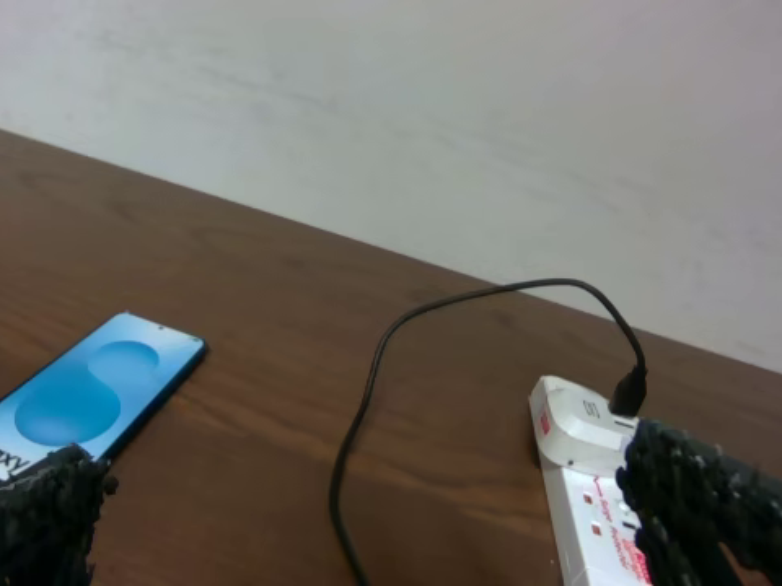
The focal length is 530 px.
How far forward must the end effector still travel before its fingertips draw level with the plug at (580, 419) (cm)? 19.6
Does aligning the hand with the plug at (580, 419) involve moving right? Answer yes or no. yes
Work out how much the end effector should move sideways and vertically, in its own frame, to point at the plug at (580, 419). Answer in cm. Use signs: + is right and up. (14.7, -13.9)
